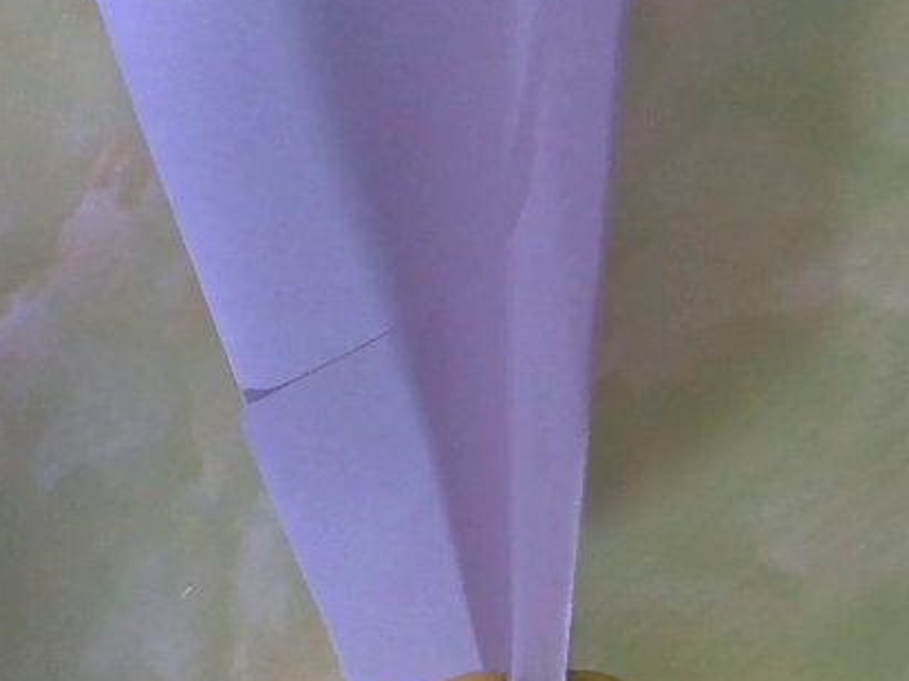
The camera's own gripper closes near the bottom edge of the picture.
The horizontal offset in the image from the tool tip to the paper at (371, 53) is 21 mm left.
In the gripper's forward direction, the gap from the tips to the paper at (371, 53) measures 46 mm.
